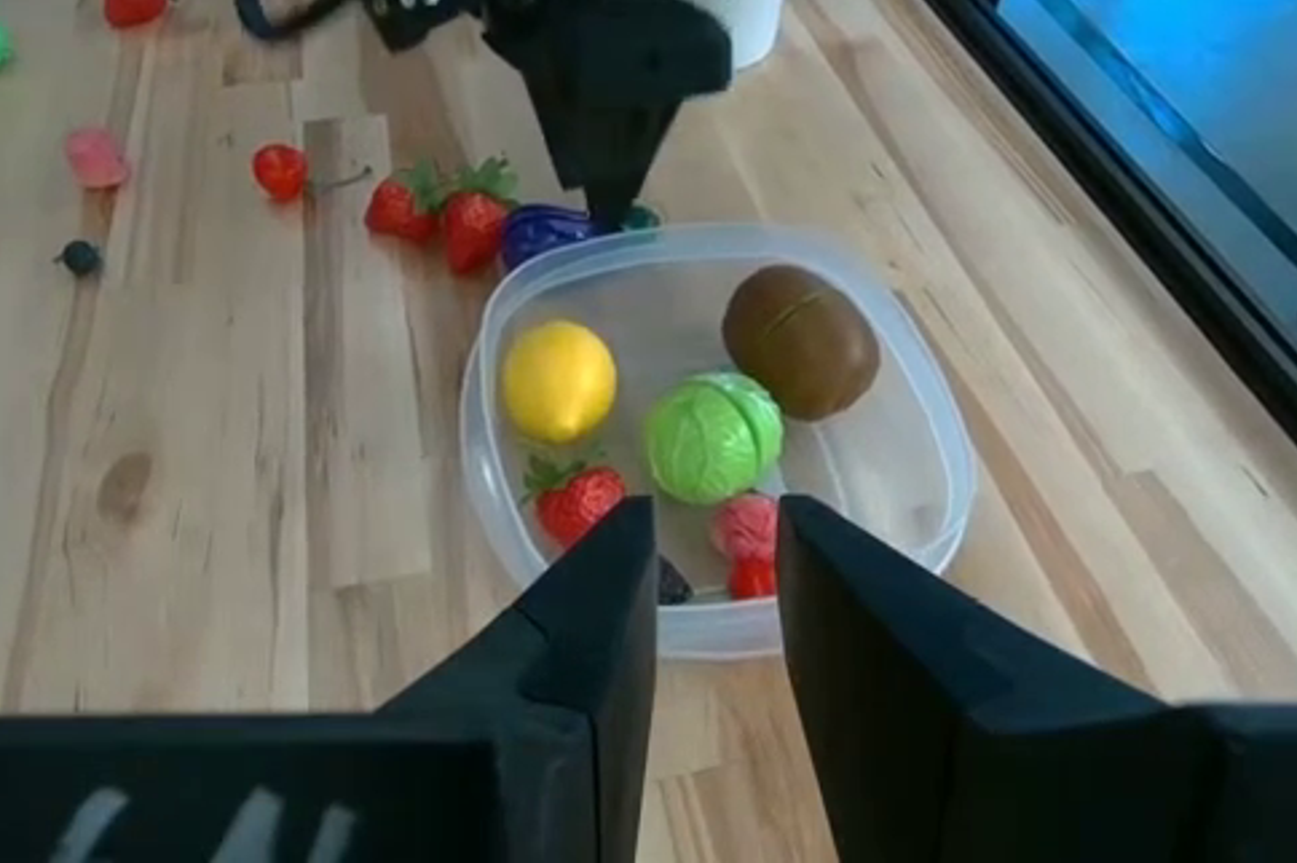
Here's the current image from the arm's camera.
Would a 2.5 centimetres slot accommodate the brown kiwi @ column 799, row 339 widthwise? nope
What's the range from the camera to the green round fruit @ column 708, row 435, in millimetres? 307
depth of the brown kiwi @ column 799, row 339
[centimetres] 31.8
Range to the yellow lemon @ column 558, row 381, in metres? 0.311
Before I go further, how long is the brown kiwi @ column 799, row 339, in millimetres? 64
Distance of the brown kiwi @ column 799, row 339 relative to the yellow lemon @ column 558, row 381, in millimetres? 89
